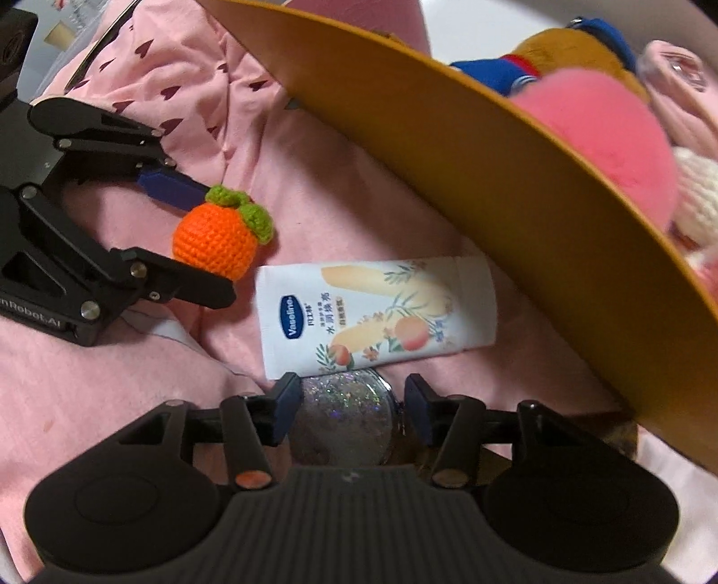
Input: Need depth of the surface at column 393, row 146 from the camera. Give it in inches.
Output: around 5.7 inches
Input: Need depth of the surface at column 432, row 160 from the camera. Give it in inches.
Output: around 4.7 inches
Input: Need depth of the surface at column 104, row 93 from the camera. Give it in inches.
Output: around 5.7 inches
